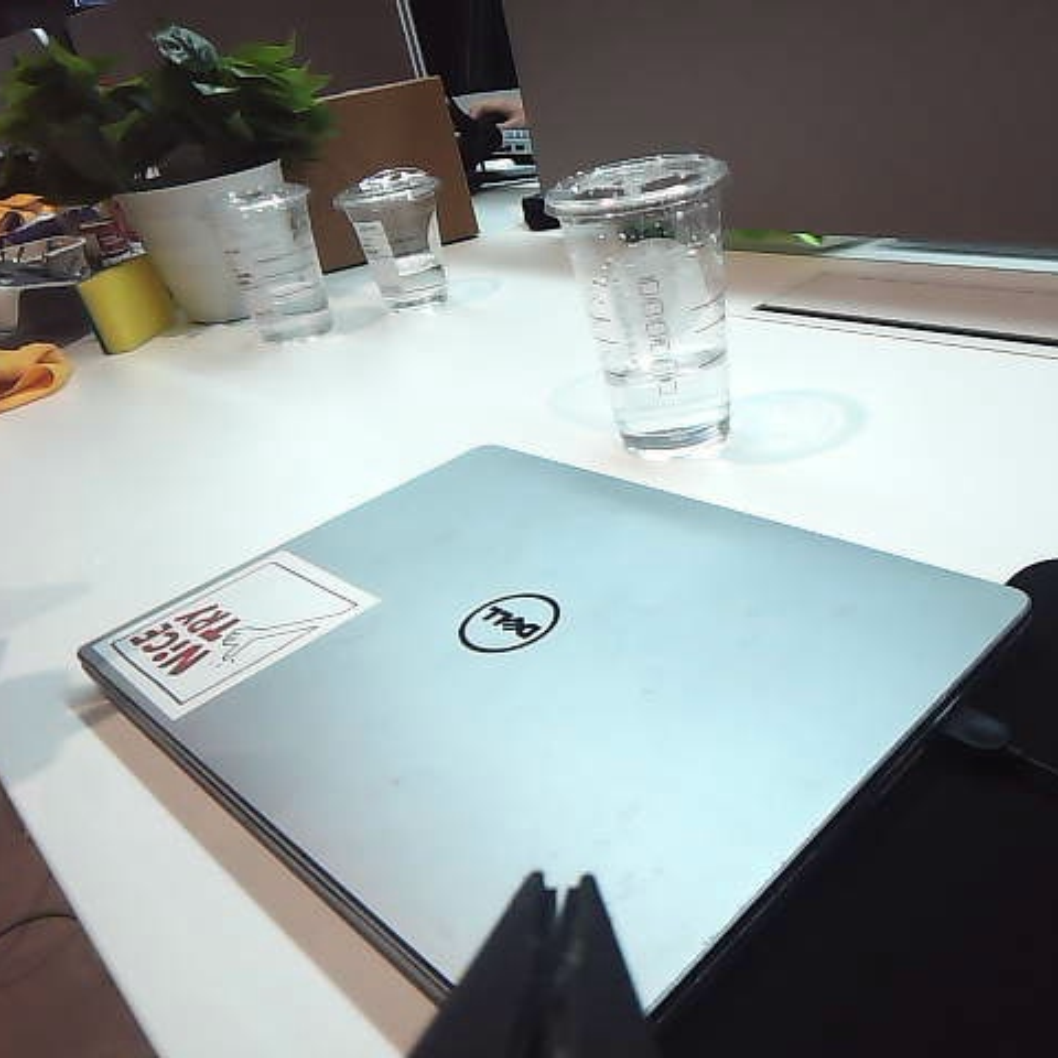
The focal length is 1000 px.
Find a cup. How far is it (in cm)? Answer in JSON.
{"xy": [638, 219], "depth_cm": 47.6}
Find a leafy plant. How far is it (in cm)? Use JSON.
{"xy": [80, 137], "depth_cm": 87.8}
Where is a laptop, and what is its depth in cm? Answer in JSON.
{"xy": [525, 662], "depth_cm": 36.9}
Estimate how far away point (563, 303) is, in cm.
87.3
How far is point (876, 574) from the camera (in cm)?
38.3
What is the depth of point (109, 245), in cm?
102.5
